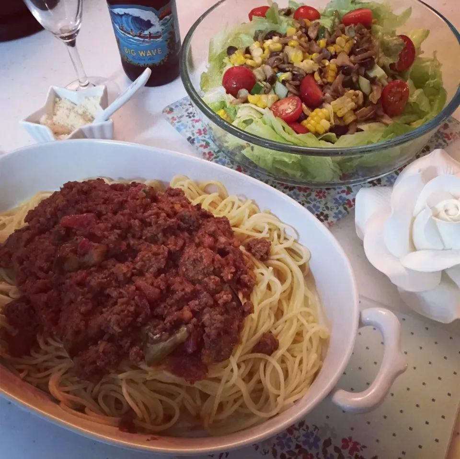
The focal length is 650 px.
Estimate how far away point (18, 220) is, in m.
0.551
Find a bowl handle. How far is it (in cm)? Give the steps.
Pixel: (386, 367)
Endpoints: (362, 412), (393, 314)
Span in the image = sqrt((393 - 362)^2 + (412 - 314)^2) = 103 px
Actual span: about 6.7 cm
Distance = focal length * actual span / span in the image = 650 * 6.7 / 103 = 42.3 cm
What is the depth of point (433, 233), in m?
0.489
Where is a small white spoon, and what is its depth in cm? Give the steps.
Pixel: (123, 97)
Endpoints: (93, 123), (151, 71)
Span in the image = sqrt((151 - 93)^2 + (123 - 71)^2) = 78 px
Actual span: about 7.1 cm
Distance = focal length * actual span / span in the image = 650 * 7.1 / 78 = 59.2 cm
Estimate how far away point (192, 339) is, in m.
0.469
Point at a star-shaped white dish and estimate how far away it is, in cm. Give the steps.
Pixel: (78, 100)
Endpoints: (19, 121), (106, 108)
Span in the image = sqrt((106 - 19)^2 + (121 - 108)^2) = 88 px
Actual span: about 8.1 cm
Distance = focal length * actual span / span in the image = 650 * 8.1 / 88 = 59.8 cm
